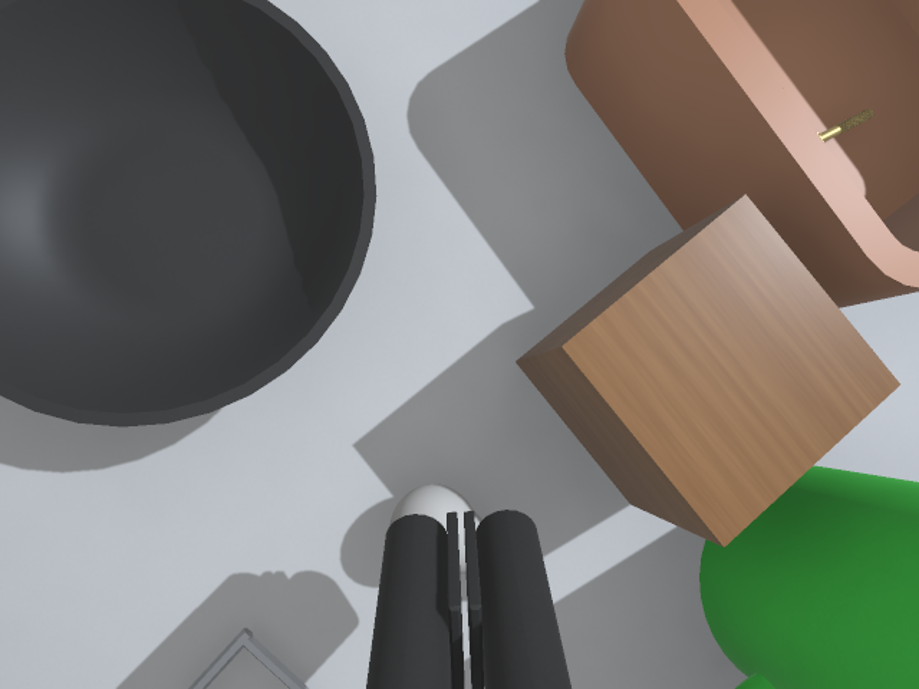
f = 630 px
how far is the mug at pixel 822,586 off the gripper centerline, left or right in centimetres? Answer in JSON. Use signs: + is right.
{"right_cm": 8}
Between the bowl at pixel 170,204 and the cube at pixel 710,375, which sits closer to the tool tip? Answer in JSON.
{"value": "cube"}
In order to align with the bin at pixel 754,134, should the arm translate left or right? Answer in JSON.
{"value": "right"}
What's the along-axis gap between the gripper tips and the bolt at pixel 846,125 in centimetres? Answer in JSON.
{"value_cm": 9}
